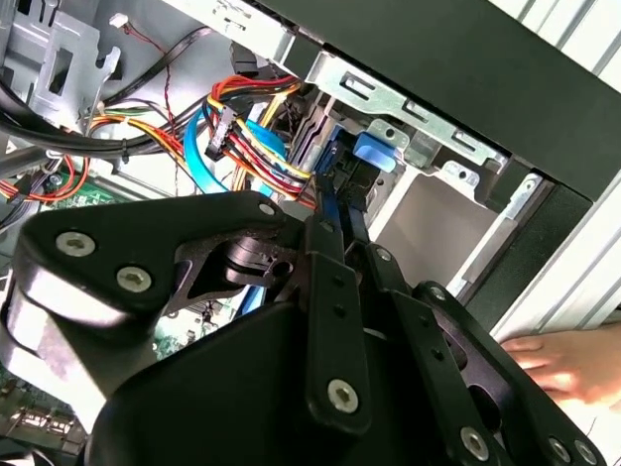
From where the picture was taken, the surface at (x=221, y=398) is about 63 mm away.
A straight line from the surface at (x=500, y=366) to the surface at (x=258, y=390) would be 66 mm long.
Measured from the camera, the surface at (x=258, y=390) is 68 mm away.
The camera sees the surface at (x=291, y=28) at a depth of 127 mm.
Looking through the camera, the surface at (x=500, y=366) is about 99 mm away.
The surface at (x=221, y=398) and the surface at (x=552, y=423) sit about 73 mm from each other.
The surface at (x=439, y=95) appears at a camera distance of 134 mm.
